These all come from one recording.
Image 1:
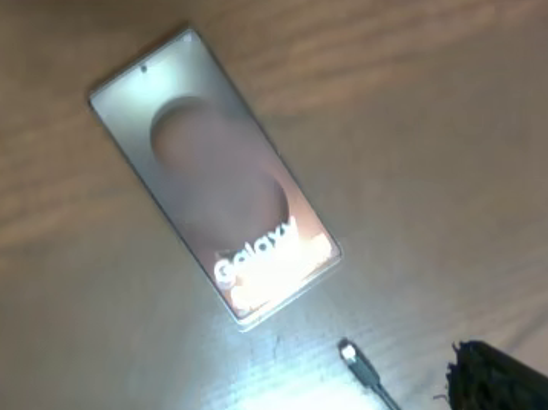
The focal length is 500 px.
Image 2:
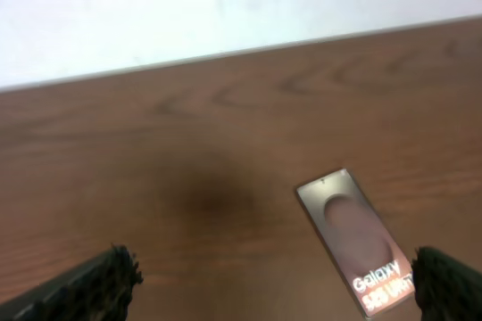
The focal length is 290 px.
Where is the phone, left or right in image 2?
right
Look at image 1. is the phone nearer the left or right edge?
left
